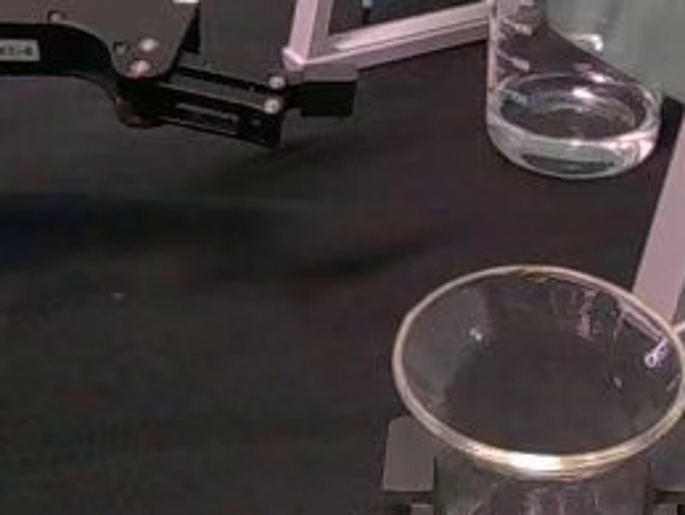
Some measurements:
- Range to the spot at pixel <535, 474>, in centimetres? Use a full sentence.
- From the look of it, the spot at pixel <535, 474> is 14.1 cm from the camera.
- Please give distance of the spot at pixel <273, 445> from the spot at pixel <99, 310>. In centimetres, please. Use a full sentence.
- As the crow flies, the spot at pixel <273, 445> to the spot at pixel <99, 310> is 10.1 cm.
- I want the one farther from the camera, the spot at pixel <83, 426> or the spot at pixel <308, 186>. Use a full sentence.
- From the camera's viewpoint, the farther of the spot at pixel <83, 426> and the spot at pixel <308, 186> is the spot at pixel <308, 186>.
